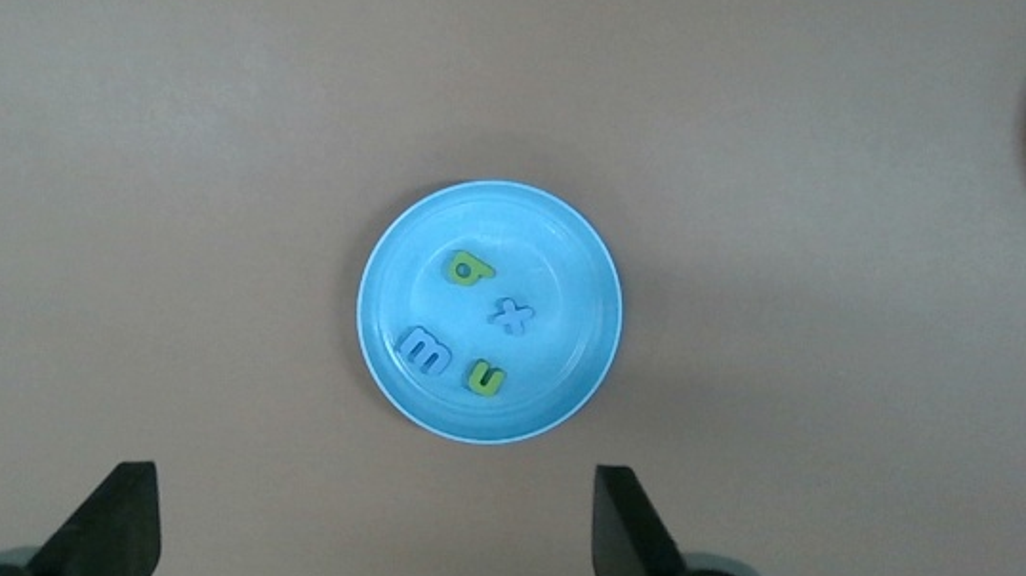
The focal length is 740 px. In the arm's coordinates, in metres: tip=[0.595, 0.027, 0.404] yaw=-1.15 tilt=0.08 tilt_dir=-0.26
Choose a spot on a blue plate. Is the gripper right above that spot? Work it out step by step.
Blue plate: pixel (489, 306)
Going straight down, the gripper lands at: (384, 294)
Gap right in the picture ~ 0.080 m
Gap up in the picture ~ -0.012 m
Picture right, in the arm's axes = (cos(yaw), sin(yaw)) = (cos(-1.15), sin(-1.15)) = (0.408, -0.913)
Picture up, in the arm's axes = (-sin(yaw), cos(yaw)) = (0.913, 0.408)
Move = gap right * picture right + gap up * picture up = 0.080 * (0.408, -0.913) + (-0.012) * (0.913, 0.408) = (0.022, -0.078) m
Goal = tip + move = (0.595, 0.027) + (0.022, -0.078) = (0.617, -0.051) m
Distance to move = sqrt(0.022**2 + (-0.078)**2) = 0.081 m
Lined up (within 0.02 m)? 0.081 >= 0.02, so no
